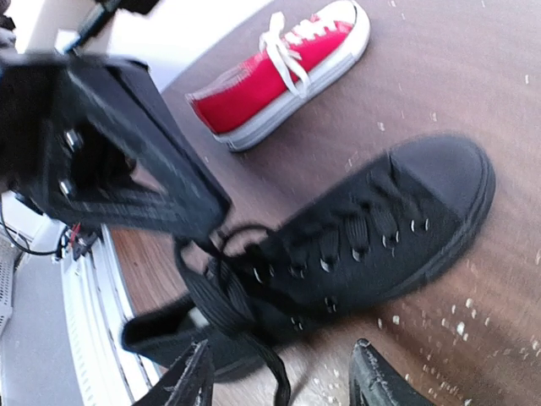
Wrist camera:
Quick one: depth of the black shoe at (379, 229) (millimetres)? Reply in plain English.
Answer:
Measured from the camera, the black shoe at (379, 229) is 134 mm away.
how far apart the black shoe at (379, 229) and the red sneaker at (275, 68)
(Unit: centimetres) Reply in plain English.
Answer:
The segment joining the black shoe at (379, 229) and the red sneaker at (275, 68) has a length of 20.2 cm.
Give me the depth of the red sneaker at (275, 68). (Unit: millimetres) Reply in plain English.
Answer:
The estimated depth of the red sneaker at (275, 68) from the camera is 263 mm.
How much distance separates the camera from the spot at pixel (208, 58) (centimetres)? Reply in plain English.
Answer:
From where the picture was taken, the spot at pixel (208, 58) is about 51.8 cm away.
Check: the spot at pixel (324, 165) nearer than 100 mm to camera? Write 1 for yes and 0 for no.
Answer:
0
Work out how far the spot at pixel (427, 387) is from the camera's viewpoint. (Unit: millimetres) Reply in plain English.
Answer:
From the viewpoint of this photo, the spot at pixel (427, 387) is 120 mm away.
